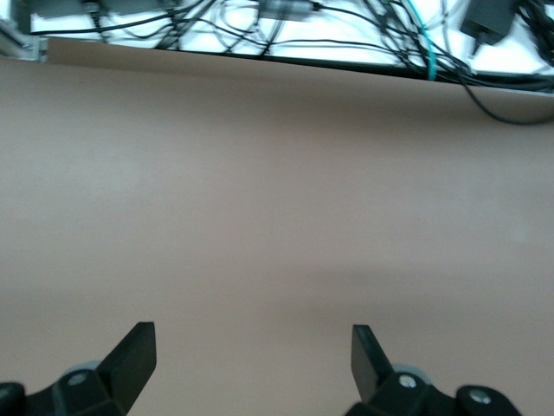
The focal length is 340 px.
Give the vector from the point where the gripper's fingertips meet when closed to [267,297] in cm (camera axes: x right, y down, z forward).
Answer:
(-0.9, 9.4, 42.0)

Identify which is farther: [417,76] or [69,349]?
[417,76]

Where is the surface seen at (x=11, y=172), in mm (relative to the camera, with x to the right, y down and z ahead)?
(-442, -62, 548)

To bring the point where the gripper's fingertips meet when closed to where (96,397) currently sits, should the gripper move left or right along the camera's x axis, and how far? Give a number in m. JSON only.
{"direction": "left", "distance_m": 0.043}

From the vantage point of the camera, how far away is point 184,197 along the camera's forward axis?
57.3cm

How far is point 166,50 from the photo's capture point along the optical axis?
22.52 inches

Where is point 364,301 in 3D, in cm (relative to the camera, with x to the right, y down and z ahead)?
(15.3, 16.4, 59.8)

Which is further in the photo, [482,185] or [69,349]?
[482,185]

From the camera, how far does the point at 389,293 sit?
603 mm

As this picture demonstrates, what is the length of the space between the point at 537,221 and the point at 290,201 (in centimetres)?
47.5

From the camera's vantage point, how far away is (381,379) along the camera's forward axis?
0.112m

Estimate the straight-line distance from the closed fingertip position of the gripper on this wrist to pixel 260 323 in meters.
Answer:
0.442

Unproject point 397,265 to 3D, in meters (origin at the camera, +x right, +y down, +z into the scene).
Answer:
(0.214, 0.102, 0.605)

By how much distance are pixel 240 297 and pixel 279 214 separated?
6.26 inches

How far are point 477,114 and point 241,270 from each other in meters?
0.523

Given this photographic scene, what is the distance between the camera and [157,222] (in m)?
0.569

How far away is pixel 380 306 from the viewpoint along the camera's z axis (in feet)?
1.971

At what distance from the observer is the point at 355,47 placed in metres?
0.602

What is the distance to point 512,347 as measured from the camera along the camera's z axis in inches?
24.59

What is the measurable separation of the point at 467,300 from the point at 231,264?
0.439 metres

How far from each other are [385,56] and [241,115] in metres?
0.286

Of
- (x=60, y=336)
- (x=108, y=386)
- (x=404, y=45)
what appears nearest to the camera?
(x=108, y=386)

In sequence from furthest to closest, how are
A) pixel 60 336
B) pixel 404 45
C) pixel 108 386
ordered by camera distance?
pixel 404 45 → pixel 60 336 → pixel 108 386

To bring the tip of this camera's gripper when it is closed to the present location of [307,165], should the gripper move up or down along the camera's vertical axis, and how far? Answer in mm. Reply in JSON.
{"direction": "up", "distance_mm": 136}

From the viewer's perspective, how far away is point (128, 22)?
0.566m

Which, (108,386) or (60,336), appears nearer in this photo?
(108,386)

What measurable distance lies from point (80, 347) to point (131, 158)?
0.329 metres
